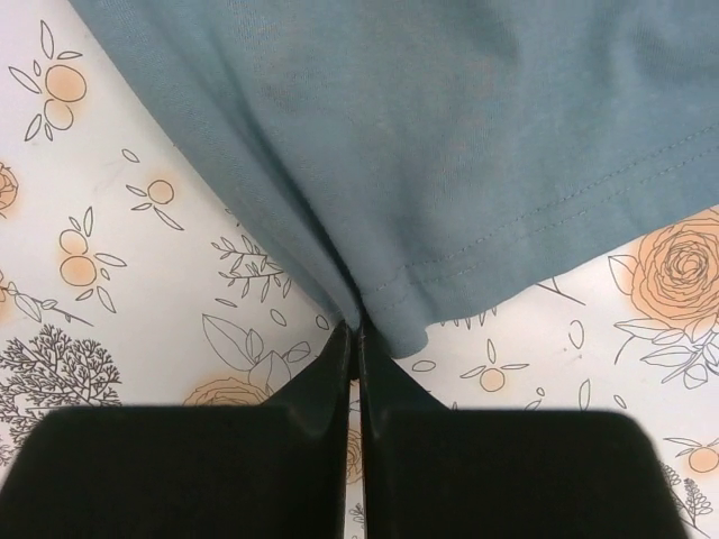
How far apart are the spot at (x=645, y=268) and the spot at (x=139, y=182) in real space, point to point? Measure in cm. Roughly 17.2cm
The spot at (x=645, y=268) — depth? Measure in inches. Roughly 5.8in
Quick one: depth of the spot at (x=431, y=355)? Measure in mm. Roughly 157mm
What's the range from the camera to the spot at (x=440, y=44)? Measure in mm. Roughly 131mm
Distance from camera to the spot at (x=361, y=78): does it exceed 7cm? Yes
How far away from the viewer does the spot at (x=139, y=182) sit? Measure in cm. Roughly 14.4cm
